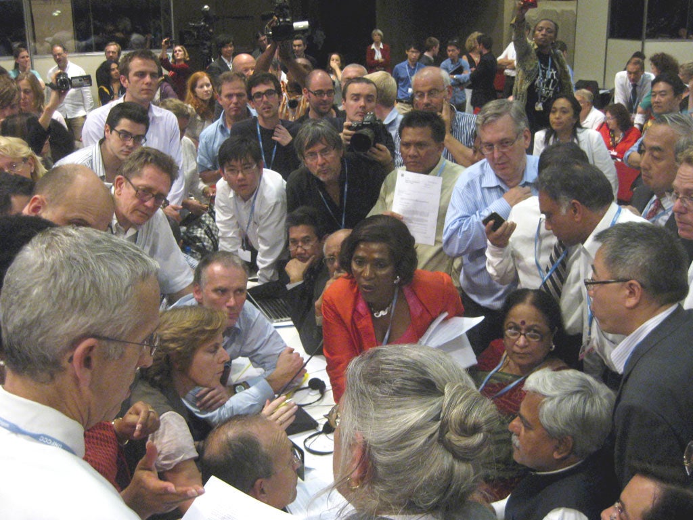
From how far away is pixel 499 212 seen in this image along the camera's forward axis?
2928 millimetres

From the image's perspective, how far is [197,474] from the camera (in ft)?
5.86

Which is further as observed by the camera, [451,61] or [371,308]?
[451,61]

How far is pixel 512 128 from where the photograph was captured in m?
3.02

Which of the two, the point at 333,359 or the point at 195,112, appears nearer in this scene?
the point at 333,359

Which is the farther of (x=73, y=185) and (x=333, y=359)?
(x=333, y=359)

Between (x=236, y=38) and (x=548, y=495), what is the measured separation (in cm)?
1303

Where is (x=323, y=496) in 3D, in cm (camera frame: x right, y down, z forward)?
(-7, 69, 205)

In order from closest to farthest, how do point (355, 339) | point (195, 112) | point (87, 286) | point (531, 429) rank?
1. point (87, 286)
2. point (531, 429)
3. point (355, 339)
4. point (195, 112)

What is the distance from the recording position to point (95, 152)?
3.50 meters

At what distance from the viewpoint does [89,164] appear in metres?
3.48

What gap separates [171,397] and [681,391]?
4.57 feet

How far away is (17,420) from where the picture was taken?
3.34 ft

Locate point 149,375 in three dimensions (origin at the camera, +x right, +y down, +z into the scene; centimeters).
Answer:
(-59, 34, 208)

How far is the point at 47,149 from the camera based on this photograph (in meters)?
4.61

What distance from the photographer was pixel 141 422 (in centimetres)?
162

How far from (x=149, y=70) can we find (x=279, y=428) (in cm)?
306

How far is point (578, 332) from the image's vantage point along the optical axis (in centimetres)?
258

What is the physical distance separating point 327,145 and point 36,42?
7.56m

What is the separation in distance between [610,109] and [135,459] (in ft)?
18.1

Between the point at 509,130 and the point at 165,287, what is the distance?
63.3 inches

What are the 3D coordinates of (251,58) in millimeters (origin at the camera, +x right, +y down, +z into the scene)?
(-822, -1741, 6059)

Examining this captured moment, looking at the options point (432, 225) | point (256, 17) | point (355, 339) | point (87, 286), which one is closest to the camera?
point (87, 286)
